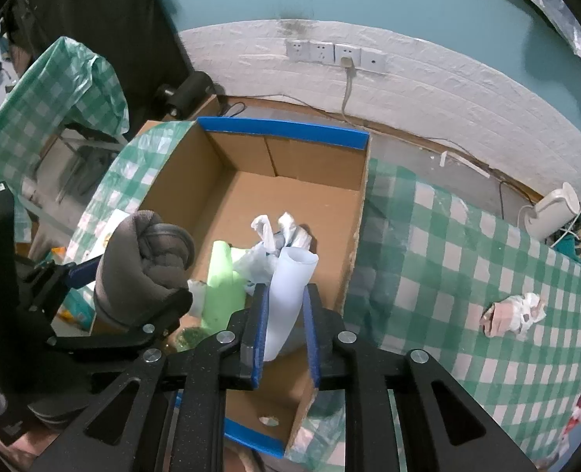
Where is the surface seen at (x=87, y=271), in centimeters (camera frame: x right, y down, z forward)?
(-16.2, 3.0, 14.0)

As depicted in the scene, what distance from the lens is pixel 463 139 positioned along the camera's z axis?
2.124 ft

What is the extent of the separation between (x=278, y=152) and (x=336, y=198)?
0.326 feet

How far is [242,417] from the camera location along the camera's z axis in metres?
0.168

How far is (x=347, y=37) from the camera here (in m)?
0.525

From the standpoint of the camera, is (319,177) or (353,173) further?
(319,177)

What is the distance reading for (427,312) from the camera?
0.805ft

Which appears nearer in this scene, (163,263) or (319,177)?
(163,263)

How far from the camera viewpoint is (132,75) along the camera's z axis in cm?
61.4

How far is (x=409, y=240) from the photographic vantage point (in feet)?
0.892

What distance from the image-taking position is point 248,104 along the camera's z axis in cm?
95.8

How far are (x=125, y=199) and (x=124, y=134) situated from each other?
0.398 meters

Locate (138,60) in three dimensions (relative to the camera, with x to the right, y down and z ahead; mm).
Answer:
(-577, -668, 594)

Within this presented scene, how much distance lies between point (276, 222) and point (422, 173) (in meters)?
0.668

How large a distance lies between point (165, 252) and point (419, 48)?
2.523ft

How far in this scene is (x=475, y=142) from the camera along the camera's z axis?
624 mm

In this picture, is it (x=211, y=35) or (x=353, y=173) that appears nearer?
(x=353, y=173)

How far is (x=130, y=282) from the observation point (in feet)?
0.405

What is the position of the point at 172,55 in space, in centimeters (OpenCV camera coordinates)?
(-49.5, -76.3, 71.4)

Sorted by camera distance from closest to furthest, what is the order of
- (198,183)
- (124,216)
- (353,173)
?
(353,173) → (198,183) → (124,216)

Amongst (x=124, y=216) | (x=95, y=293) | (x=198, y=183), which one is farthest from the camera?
(x=124, y=216)

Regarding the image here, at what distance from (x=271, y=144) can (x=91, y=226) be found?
403 mm

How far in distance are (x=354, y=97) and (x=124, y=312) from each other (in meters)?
0.887
